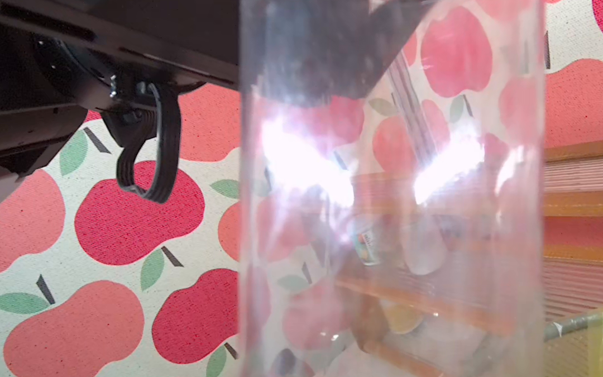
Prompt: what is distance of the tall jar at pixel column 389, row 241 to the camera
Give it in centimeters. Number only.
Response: 5.5

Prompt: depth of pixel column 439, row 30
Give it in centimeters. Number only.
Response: 6.4

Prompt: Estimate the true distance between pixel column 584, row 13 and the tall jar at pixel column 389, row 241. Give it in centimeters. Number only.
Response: 51.4

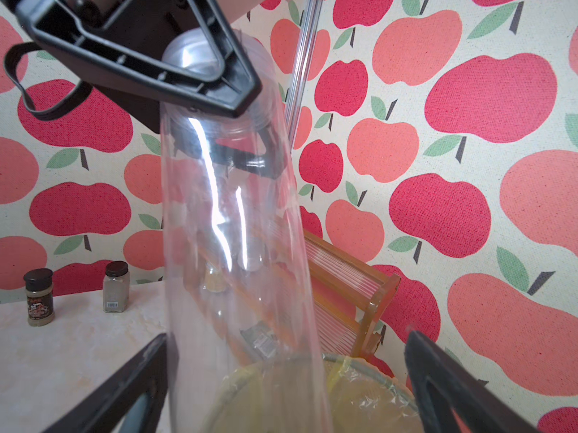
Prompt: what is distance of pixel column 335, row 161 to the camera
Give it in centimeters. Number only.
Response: 67.9

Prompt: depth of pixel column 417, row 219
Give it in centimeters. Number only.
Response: 51.3

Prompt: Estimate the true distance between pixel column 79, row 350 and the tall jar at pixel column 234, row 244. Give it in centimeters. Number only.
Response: 60.0

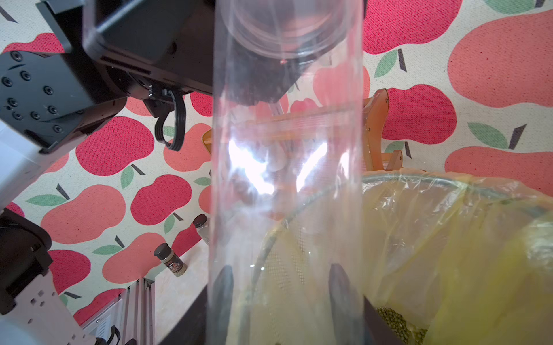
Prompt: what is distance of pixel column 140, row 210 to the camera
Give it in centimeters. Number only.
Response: 63.8

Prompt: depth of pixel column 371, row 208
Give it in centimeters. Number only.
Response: 21.3

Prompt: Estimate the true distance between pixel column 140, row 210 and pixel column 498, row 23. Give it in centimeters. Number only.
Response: 92.3

